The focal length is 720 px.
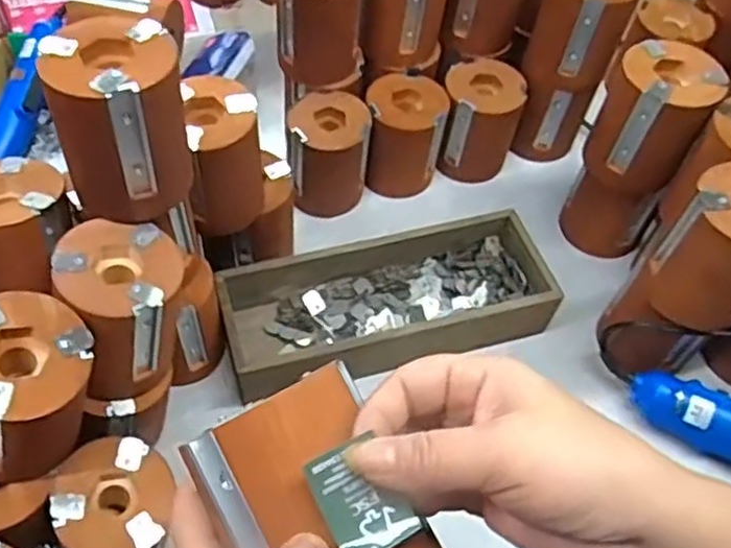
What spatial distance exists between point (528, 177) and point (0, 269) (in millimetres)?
543

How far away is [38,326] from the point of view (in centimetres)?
39.6

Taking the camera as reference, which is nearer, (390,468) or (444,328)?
(390,468)

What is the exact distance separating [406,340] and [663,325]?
0.657 feet

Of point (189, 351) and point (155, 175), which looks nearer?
point (155, 175)

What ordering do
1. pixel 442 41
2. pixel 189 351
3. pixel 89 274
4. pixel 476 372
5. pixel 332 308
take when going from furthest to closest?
pixel 442 41, pixel 332 308, pixel 189 351, pixel 89 274, pixel 476 372

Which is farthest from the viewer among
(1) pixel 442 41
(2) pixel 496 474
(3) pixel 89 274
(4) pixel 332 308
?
(1) pixel 442 41

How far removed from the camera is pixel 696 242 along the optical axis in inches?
20.22

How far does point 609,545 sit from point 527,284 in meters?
0.419

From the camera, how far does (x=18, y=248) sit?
1.460ft

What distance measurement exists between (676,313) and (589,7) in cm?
27.7

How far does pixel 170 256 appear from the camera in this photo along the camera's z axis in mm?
451

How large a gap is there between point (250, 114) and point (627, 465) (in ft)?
1.227

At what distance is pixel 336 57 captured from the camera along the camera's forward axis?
0.683 meters

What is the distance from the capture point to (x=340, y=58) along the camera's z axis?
684 mm

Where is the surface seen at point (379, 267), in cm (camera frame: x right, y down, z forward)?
(1.2, -0.6, 66.9)

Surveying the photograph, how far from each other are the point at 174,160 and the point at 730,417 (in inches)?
18.52

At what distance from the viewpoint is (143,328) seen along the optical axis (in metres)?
0.437

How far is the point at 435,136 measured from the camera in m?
0.697

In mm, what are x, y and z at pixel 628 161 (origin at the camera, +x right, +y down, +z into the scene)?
(217, -94, 616)

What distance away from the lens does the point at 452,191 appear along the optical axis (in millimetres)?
778

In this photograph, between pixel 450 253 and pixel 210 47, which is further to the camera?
pixel 210 47

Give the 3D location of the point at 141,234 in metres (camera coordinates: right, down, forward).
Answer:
(-0.144, -0.026, 0.450)
